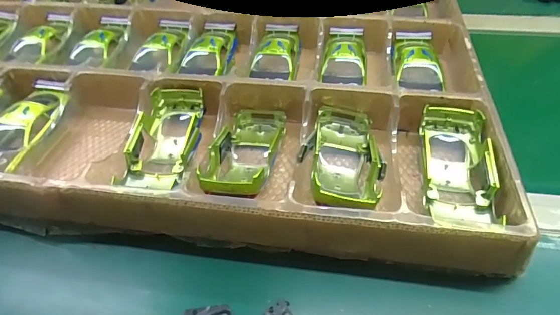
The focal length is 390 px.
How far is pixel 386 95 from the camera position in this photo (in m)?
0.36

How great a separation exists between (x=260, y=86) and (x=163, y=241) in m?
0.17

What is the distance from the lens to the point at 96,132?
406mm

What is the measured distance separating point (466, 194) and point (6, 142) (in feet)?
1.45

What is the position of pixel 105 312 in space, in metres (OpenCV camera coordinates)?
(-0.126, 0.112, 0.281)

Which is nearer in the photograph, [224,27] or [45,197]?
[45,197]

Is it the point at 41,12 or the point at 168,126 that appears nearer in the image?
the point at 168,126

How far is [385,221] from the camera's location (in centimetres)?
26.5

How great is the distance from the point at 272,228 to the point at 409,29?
1.033 ft

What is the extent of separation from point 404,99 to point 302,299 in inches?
7.98

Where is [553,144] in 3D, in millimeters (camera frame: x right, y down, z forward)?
(292, -14, 417)

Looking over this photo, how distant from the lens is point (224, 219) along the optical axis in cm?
28.5

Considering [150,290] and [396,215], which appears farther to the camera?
[150,290]

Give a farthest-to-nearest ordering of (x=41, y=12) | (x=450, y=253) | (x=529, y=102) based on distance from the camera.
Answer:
1. (x=41, y=12)
2. (x=529, y=102)
3. (x=450, y=253)

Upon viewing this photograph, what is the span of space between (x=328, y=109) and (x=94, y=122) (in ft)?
0.81

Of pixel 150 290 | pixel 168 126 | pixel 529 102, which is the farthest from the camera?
pixel 529 102

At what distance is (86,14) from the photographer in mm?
517

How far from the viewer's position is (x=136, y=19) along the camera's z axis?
50.2 cm

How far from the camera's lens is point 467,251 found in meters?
0.26

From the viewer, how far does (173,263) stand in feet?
1.04

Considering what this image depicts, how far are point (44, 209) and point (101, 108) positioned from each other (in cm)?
15.4

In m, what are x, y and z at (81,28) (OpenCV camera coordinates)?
(-0.263, -0.171, 0.516)

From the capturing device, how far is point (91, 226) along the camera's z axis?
1.037ft
